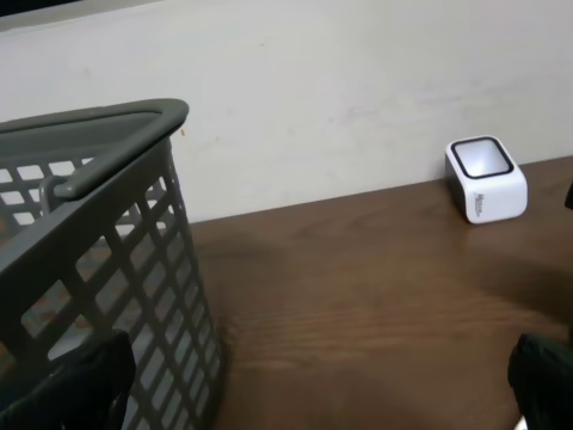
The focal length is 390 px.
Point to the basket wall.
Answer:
(76, 239)

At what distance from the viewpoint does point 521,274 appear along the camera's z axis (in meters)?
0.44

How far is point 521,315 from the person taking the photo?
0.39 m

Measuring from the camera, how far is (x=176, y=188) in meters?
0.30

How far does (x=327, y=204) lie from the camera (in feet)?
2.23

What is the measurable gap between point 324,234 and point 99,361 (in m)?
0.53

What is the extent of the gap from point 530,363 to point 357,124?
58.2 centimetres

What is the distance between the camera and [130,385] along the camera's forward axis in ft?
0.32

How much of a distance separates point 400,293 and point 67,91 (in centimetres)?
58.3

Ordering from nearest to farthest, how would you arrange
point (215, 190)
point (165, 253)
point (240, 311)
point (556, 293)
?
point (165, 253) → point (556, 293) → point (240, 311) → point (215, 190)

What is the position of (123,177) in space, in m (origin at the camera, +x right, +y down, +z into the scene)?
(-0.091, -0.021, 0.227)

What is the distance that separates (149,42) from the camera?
58.8 cm

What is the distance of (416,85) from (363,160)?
5.80 inches

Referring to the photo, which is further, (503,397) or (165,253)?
(503,397)

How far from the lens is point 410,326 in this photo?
414 mm

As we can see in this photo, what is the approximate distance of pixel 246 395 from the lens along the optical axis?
389mm

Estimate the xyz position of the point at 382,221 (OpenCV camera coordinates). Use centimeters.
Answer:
(15.1, 1.0, 59.8)

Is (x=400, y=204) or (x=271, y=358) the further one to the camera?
(x=400, y=204)
